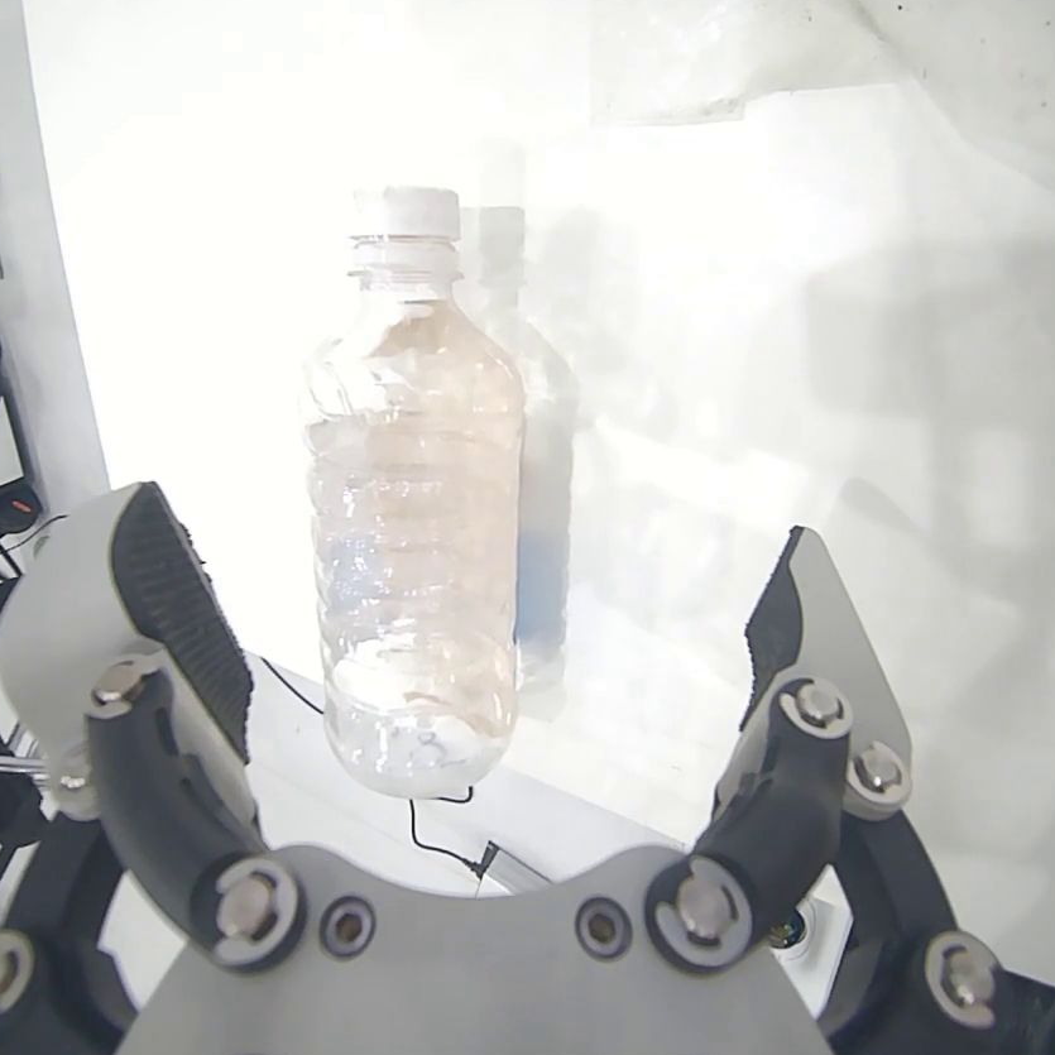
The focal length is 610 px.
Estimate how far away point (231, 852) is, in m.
0.07
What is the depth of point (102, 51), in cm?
23.5
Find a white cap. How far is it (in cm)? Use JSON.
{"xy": [389, 211], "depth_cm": 14.6}
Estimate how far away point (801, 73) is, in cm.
13.2
